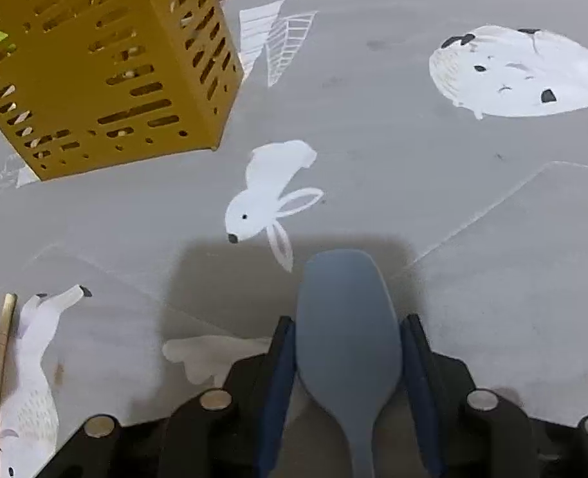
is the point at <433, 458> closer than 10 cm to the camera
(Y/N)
Y.
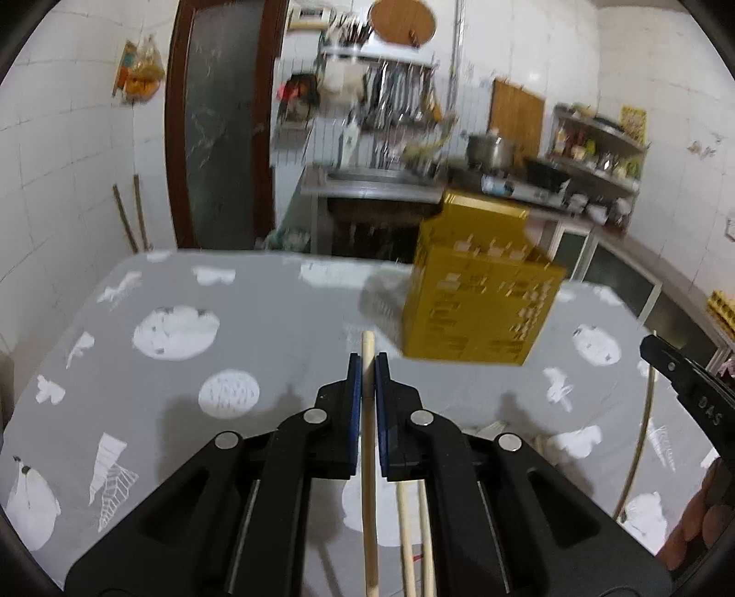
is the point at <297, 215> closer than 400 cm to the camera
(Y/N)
Y.
